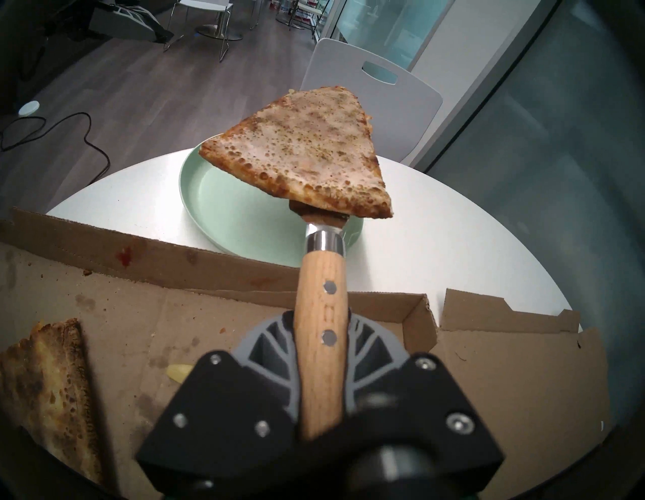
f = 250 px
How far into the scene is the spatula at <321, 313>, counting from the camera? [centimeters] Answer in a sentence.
The distance between the lens and the spatula at <321, 313> is 9.0 centimeters.
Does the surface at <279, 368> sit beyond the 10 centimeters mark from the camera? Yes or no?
No.
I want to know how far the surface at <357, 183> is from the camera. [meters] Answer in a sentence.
Along the camera's viewing axis, the surface at <357, 183> is 0.154 meters out.
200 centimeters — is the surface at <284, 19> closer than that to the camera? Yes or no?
No.
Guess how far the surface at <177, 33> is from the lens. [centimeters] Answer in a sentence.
The camera is separated from the surface at <177, 33> by 217.6 centimeters.
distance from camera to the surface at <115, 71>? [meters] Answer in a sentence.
The camera is separated from the surface at <115, 71> by 1.458 meters.
